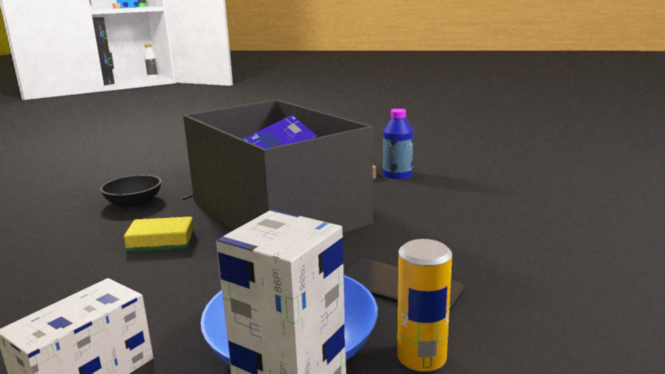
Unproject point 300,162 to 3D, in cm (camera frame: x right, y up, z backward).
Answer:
(-4.8, 3.6, -81.4)

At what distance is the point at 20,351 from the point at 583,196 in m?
0.931

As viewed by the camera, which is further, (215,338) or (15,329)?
(215,338)

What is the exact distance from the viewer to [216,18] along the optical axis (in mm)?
2196

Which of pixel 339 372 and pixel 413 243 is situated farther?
pixel 413 243

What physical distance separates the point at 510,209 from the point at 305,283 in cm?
68.3

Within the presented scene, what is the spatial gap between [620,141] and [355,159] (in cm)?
83.2

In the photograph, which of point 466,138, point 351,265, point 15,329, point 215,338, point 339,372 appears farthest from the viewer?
point 466,138

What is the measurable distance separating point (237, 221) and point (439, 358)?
17.70 inches

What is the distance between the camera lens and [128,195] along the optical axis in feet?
3.285

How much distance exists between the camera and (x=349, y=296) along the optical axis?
2.183 feet

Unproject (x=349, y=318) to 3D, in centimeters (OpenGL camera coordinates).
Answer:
(2.1, -15.6, -64.5)

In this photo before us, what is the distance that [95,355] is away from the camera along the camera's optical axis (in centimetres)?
54.9

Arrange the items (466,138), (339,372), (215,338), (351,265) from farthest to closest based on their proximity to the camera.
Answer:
(466,138) > (351,265) > (215,338) > (339,372)

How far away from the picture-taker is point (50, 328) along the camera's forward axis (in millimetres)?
528

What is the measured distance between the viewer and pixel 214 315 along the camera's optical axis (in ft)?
2.059

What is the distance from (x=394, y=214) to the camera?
0.969 metres

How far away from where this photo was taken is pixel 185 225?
34.70 inches

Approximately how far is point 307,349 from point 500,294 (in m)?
0.394

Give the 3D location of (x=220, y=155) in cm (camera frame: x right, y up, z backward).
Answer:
(-18.6, 5.2, -90.3)

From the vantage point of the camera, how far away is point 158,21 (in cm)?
240.4

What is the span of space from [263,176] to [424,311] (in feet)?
1.118

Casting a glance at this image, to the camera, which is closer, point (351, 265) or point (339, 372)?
point (339, 372)
